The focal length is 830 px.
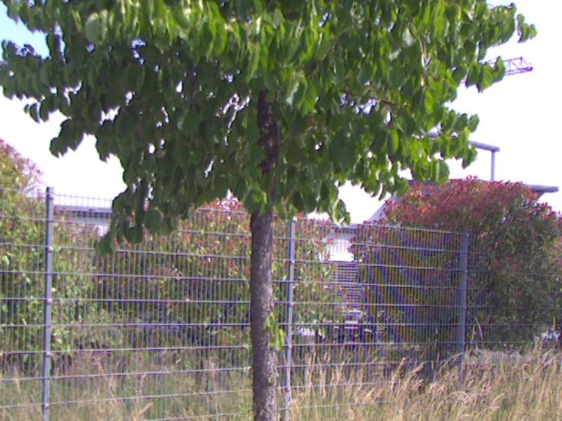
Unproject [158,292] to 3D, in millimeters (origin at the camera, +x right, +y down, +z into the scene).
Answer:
(-1152, 730, 7657)

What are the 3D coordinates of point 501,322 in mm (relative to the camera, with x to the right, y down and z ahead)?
(2651, 1306, 10078)

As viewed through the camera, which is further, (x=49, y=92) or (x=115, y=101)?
(x=115, y=101)

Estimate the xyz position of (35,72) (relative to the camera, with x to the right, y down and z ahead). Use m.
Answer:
(-1.02, -0.55, 3.47)

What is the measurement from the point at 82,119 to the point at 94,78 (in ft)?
3.08

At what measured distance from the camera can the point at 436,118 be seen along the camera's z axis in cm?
373

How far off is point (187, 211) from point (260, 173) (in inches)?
26.3

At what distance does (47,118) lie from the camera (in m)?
4.22

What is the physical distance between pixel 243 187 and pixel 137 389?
14.2 feet

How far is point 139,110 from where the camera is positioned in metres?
3.97

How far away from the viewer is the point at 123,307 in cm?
847

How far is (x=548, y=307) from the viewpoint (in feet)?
33.7

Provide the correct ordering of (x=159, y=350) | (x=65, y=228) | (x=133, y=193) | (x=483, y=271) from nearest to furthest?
1. (x=133, y=193)
2. (x=65, y=228)
3. (x=159, y=350)
4. (x=483, y=271)

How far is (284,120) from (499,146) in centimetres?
3416

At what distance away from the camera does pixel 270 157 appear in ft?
14.1

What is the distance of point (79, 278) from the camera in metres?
7.12

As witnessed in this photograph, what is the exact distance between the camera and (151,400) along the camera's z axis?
299 inches

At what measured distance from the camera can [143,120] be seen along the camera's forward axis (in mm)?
3983

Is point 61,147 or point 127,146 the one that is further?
point 61,147

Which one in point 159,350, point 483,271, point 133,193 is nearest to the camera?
point 133,193

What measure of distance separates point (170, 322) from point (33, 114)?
330cm

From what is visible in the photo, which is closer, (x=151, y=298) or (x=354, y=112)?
(x=354, y=112)

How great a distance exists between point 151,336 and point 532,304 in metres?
4.81
